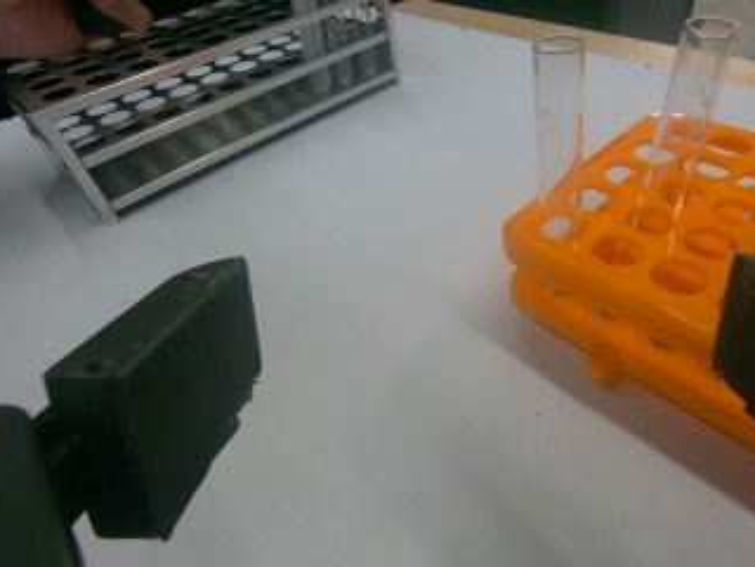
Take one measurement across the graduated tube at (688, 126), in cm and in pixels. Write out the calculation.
True size ≈ 1.5 cm
Edges: (661, 117), (706, 132)
Size in the image = √((706 - 661)² + (132 - 117)²) = 47 px
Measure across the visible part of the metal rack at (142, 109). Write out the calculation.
True size ≈ 24.2 cm
Edges: (47, 148), (392, 41)
Size in the image = √((392 - 47)² + (148 - 41)²) = 361 px
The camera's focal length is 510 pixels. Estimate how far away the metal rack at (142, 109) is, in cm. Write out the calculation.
Distance = focal length × true size / size in the image = 510 × 24.2 / 361 = 34.2 cm
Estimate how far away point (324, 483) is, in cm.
17.8
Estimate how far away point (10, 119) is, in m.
0.453
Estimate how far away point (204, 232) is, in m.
0.297
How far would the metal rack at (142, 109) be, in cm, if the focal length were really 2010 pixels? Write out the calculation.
Distance = focal length × true size / size in the image = 2010 × 24.2 / 361 = 134.7 cm
